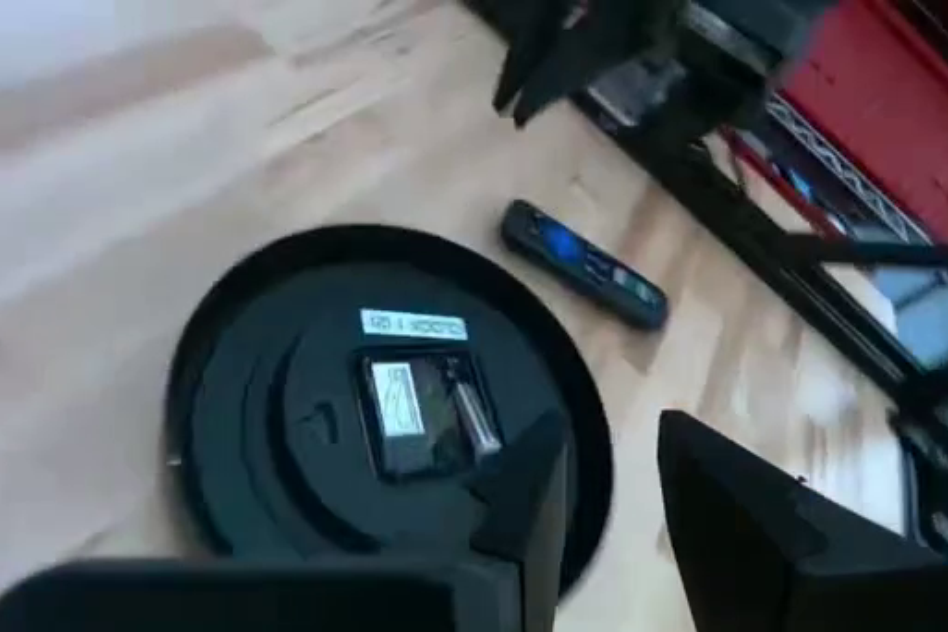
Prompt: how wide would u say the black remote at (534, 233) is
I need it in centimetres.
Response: about 3.4 cm

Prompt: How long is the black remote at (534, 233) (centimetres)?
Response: about 14.1 cm

